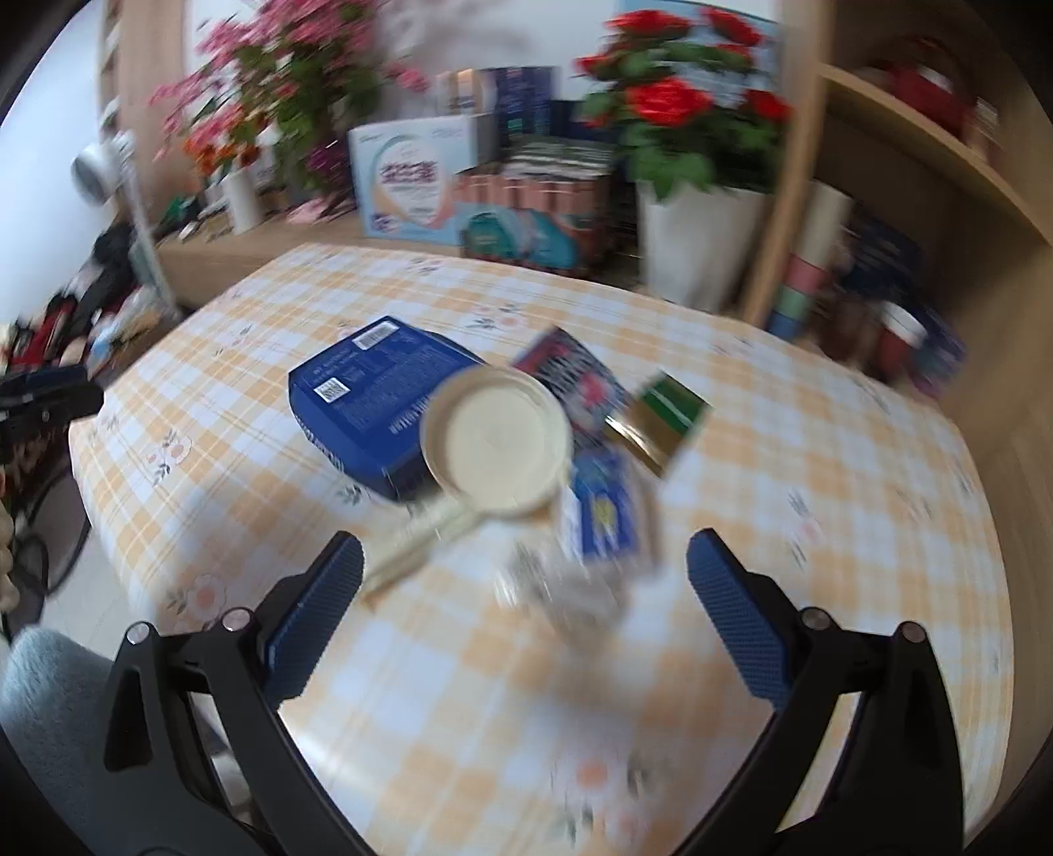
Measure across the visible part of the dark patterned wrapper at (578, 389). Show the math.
Physical span ≈ 8.4 cm
Endpoints: (538, 338), (607, 426)
Span in pixels = √((607 - 538)² + (426 - 338)²) = 112 px
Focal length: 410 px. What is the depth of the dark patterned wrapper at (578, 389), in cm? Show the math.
Depth = focal length × physical span / span in pixels = 410 × 8.4 / 112 = 30.8 cm
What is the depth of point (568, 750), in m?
0.160
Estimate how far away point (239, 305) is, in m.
0.480
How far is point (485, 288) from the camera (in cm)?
48.4
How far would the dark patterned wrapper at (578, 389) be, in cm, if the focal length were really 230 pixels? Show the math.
Depth = focal length × physical span / span in pixels = 230 × 8.4 / 112 = 17.2 cm
